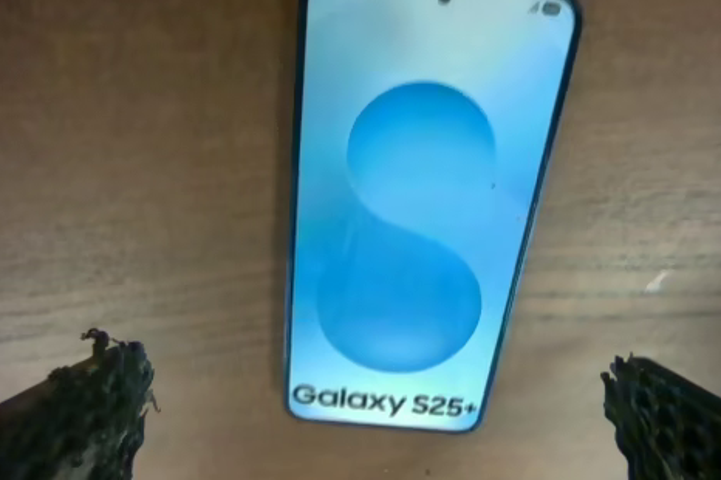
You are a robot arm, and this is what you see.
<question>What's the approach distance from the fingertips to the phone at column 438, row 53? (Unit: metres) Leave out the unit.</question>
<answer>0.070</answer>
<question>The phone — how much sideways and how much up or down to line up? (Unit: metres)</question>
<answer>0.014 right, 0.048 up</answer>
